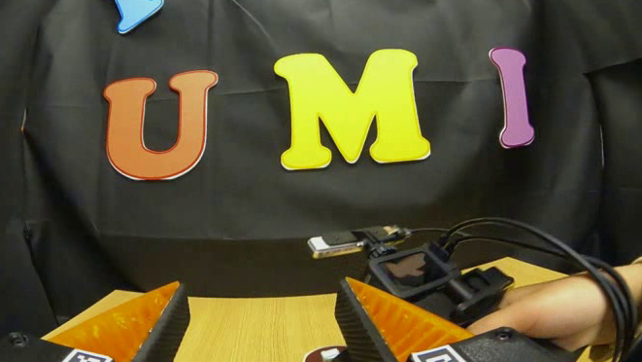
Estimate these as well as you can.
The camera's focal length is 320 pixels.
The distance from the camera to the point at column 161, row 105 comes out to 59.8 cm.
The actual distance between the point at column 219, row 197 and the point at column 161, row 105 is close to 26.7 cm.
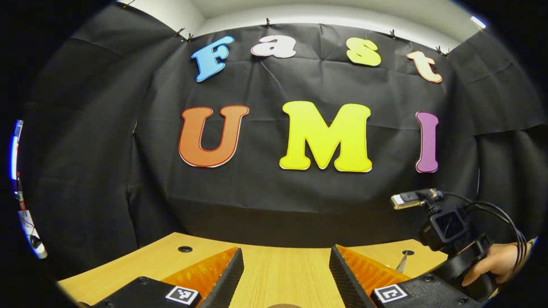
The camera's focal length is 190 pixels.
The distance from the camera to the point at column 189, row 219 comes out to 60.4 cm.
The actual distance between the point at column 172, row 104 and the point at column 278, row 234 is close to 72.4 cm.
